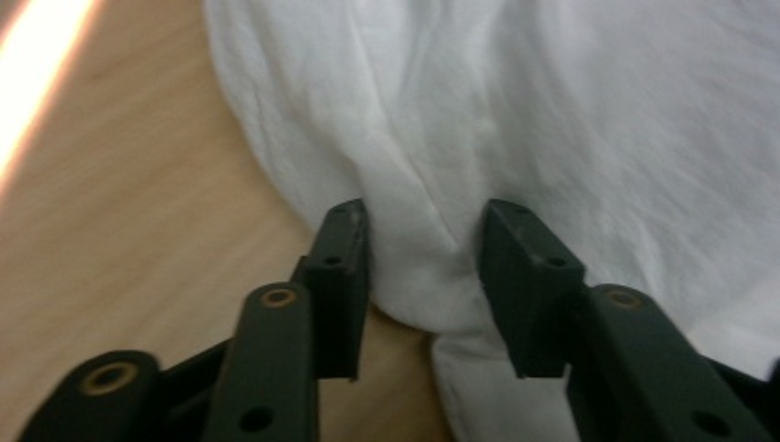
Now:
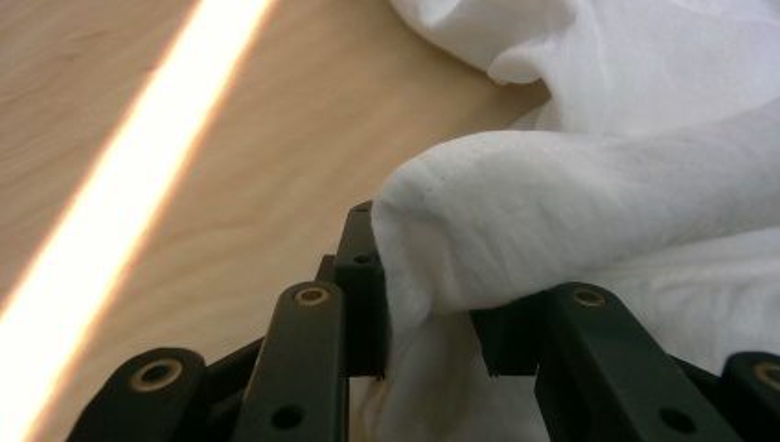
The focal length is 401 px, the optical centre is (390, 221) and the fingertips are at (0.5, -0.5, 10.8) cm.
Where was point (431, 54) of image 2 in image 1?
[275, 205]
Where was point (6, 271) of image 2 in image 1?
out of view
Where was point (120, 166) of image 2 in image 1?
out of view
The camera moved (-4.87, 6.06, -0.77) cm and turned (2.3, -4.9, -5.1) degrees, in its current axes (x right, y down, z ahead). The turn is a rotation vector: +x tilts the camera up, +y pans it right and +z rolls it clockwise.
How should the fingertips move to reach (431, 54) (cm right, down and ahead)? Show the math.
Same point in image 1: (275, 205)
Lens distortion: small
With the camera's turn undone = (275, 205) rotated by (-2.3, 4.9, 5.1) degrees = (313, 213)
Parallax in y = 213 - 54 = 159 px
Pixels from centre = 213 - 221 = -8 px
Depth = (focal length * move down - pixels from centre * move ahead) / parallax = (401 * 6.06 - (-8) * (-0.77)) / 159 = (2430.06 - 6.16) / 159 = 2423.9 / 159 = 15.2 cm
Right of the camera = (x - centre x) * depth / focal length = (431 - 390) * 15.2 / 401 = 1.6 cm
Down from the camera = (y - centre y) * depth / focal length = (54 - 221) * 15.2 / 401 = -6.3 cm
Offset = (right, down, depth) - fingertips = (1.6, -6.3, 15.2) - (0.5, -0.5, 10.8) = (1.1, -5.8, 4.4) cm
Would the fingertips close on that exact spot? no
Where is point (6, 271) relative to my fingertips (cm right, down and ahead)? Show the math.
Same point in image 1: out of view, so can't triangulate
Depth ~ 16.0 cm
Right of the camera ~ -15.5 cm
Down from the camera ~ 2.0 cm
Offset = (right, down, depth) - fingertips = (-15.5, 2.0, 16.0) - (0.5, -0.5, 10.8) = (-16.0, 2.5, 5.2) cm
Would the fingertips close on that exact spot? no
